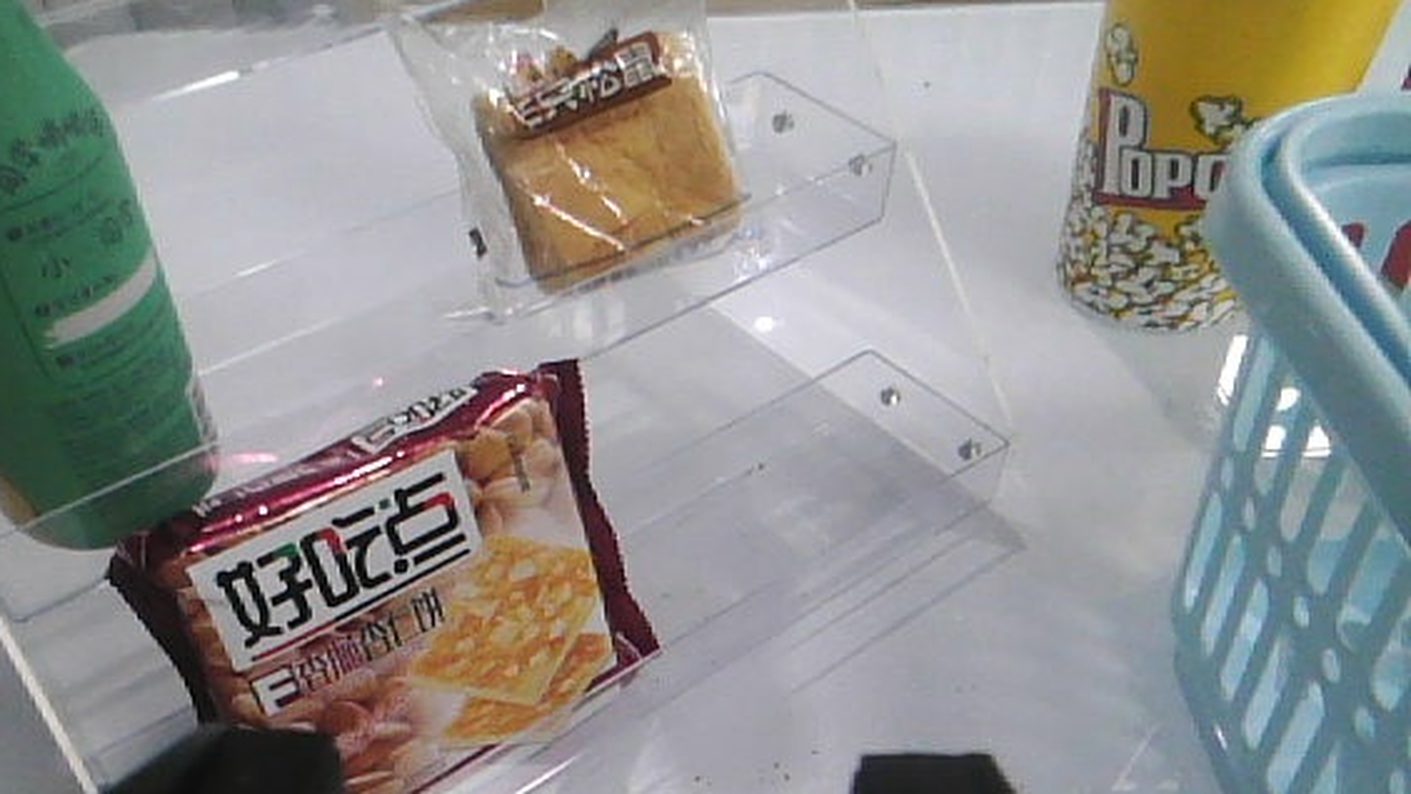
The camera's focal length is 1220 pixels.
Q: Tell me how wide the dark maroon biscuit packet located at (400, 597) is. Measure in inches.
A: About 5.4 in.
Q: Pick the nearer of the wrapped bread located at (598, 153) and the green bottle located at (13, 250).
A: The green bottle.
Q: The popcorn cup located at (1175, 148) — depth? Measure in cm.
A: About 51.2 cm.
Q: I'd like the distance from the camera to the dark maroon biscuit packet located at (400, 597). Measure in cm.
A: About 35.6 cm.
